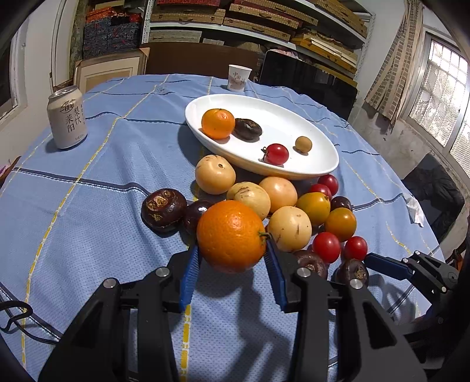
Q1. I'm curious how wide the large orange at (231, 230) is.
A1. 3.8 centimeters

Q2. From the camera's point of view, which is nearer: the paper cup at (238, 75) or the large orange at (231, 230)?
A2. The large orange

Q3. Give an estimate of the distance between the white oval plate at (281, 125) and the paper cup at (238, 75).
A3. 25.5 centimeters

